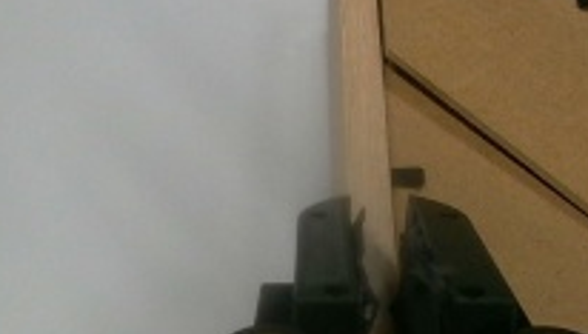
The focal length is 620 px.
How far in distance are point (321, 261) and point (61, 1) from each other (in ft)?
0.450

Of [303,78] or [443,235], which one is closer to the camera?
[443,235]

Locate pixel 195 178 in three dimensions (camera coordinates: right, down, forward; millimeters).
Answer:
(-24, 3, 153)

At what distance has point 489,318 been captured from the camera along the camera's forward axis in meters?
0.072

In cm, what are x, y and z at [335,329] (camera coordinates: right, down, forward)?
(0.5, 2.0, 7.4)

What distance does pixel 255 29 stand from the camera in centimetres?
18.2

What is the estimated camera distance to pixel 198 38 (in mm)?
179

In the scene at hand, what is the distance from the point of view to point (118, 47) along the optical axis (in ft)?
0.578

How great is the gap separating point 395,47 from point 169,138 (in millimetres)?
62

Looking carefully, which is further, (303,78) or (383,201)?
(303,78)

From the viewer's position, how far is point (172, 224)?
146mm

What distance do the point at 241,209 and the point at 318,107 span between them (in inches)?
1.48

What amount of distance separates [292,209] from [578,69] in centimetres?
7.2

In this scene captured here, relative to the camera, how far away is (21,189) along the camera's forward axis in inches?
5.87

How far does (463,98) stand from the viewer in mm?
125

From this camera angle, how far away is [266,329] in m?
0.074

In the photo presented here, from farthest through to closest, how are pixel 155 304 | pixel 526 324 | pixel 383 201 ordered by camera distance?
pixel 155 304, pixel 383 201, pixel 526 324

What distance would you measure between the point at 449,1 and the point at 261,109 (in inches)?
2.14

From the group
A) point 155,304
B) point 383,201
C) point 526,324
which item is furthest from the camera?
point 155,304

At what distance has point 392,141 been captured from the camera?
0.403 feet

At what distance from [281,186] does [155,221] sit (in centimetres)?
3.1

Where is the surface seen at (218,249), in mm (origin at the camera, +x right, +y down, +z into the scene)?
(-17, 19, 142)
